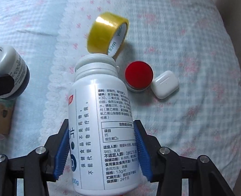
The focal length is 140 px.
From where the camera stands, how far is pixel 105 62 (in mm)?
100

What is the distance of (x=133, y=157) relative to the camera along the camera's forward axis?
8.0 cm

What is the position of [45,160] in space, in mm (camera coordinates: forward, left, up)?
(67, 42, -37)

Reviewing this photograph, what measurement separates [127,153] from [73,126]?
0.118 ft

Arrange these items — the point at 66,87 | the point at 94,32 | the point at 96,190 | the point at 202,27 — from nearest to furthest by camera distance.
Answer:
the point at 96,190
the point at 94,32
the point at 66,87
the point at 202,27

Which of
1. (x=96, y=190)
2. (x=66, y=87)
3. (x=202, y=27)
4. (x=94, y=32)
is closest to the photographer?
(x=96, y=190)

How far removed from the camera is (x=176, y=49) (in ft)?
0.964

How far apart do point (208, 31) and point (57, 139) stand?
1.386 ft

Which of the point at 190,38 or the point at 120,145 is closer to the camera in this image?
the point at 120,145

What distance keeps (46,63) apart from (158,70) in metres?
0.255

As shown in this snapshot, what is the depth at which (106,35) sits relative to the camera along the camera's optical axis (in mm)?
216

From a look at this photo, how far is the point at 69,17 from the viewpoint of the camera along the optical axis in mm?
313

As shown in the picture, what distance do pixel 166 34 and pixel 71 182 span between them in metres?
0.392

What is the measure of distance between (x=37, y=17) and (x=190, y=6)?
46.5 centimetres

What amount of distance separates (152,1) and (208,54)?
209mm

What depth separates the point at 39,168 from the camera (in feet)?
0.188

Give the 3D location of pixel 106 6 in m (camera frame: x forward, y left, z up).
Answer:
(0.319, 0.030, 0.243)

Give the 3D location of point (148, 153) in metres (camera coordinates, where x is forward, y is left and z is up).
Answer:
(0.076, -0.017, -0.032)

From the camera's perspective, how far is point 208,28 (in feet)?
1.014

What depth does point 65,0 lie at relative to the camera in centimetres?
32.6

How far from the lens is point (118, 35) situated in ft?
0.943

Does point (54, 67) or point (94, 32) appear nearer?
point (94, 32)

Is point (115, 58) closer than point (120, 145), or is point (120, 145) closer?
point (120, 145)
